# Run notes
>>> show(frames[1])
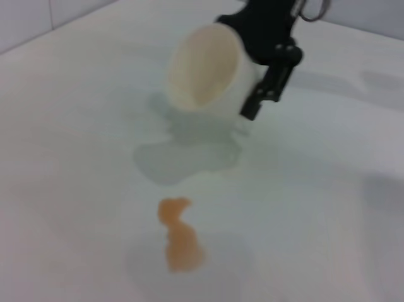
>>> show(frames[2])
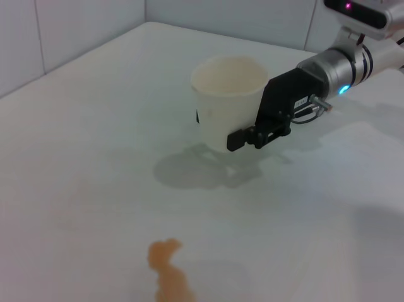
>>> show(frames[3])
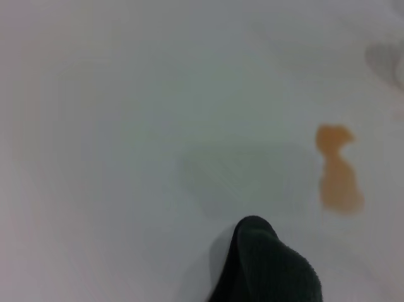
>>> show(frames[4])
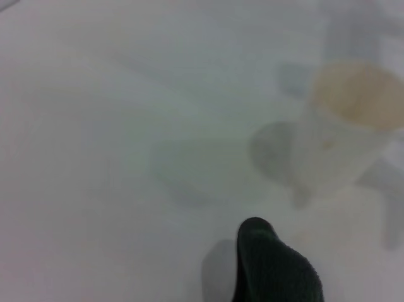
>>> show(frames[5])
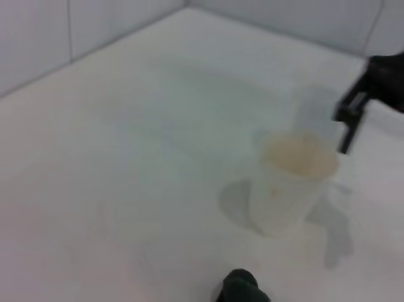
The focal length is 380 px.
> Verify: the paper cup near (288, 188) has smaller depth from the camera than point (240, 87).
Yes.
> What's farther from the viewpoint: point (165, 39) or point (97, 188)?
Point (165, 39).
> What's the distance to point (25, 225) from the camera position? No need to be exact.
Approximately 0.33 m.
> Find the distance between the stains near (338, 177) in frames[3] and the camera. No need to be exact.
Approximately 0.29 m.
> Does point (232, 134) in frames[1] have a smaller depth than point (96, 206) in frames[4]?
No.
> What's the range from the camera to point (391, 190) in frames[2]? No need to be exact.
Approximately 0.47 m.
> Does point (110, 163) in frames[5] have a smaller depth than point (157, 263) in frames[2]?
No.
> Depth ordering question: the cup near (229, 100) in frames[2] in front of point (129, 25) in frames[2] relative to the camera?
Yes.
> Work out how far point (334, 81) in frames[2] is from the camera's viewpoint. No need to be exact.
Approximately 0.45 m.
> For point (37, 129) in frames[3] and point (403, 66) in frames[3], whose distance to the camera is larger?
Point (403, 66) in frames[3].
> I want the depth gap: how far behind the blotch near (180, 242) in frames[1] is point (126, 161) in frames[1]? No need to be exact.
Approximately 0.07 m.
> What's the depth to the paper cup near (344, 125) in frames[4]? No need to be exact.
Approximately 0.23 m.
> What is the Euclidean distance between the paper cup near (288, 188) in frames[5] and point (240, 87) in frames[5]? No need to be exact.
Approximately 0.29 m.
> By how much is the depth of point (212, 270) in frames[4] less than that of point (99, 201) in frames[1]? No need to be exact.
0.11 m.
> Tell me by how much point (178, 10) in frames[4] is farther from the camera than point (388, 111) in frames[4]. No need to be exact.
Approximately 0.19 m.
